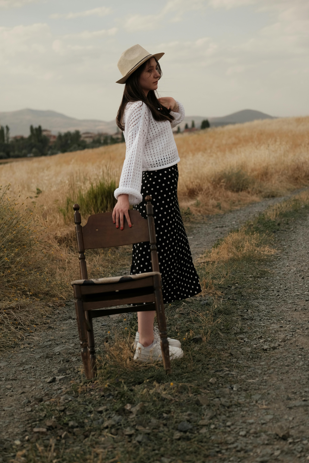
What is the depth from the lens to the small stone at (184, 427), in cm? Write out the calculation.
Edges: (177, 426), (192, 426)
Physical size across the line of sight ≈ 7.5 cm
Apparent size = 192 - 177 = 15 px
Focal length ≈ 400 px
Distance from the camera = focal length * physical size / apparent size = 400 * 7.5 / 15 = 200.0 cm
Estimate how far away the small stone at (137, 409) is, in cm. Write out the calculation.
Edges: (142, 402), (129, 417)
Physical size across the line of sight ≈ 10.4 cm
Apparent size = sqrt((142 - 129)^2 + (417 - 402)^2) = 20 px
Distance from the camera = focal length * physical size / apparent size = 400 * 10.4 / 20 = 208.0 cm
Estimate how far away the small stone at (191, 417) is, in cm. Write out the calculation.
Edges: (183, 414), (199, 419)
Physical size across the line of sight ≈ 8.3 cm
Apparent size = sqrt((199 - 183)^2 + (419 - 414)^2) = 17 px
Distance from the camera = focal length * physical size / apparent size = 400 * 8.3 / 17 = 195.3 cm
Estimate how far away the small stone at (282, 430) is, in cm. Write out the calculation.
Edges: (284, 423), (284, 439)
Physical size across the line of sight ≈ 7.8 cm
Apparent size = 439 - 423 = 16 px
Distance from the camera = focal length * physical size / apparent size = 400 * 7.8 / 16 = 195.0 cm
